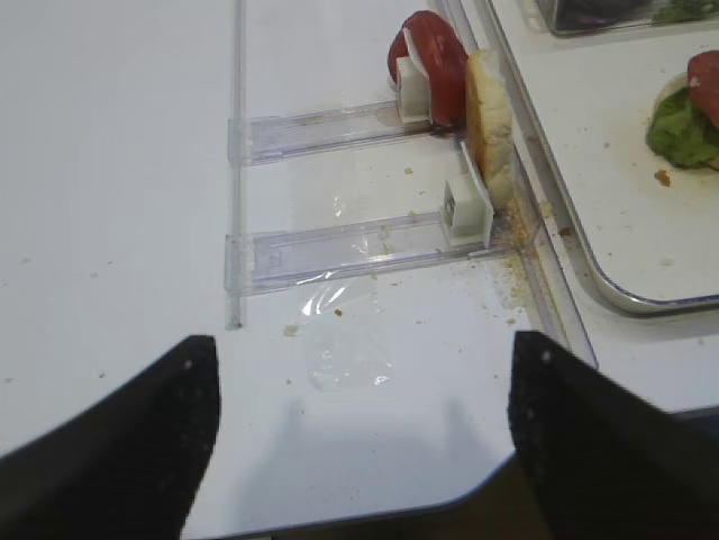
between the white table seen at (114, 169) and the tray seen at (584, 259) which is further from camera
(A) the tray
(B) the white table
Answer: B
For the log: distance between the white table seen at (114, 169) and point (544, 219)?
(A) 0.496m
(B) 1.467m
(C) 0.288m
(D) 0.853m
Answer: C
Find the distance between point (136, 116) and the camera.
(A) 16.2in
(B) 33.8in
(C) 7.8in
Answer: A
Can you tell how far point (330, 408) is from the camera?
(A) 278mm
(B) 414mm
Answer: A
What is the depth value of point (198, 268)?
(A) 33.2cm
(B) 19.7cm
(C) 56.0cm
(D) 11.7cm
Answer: A
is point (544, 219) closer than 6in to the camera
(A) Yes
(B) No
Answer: B
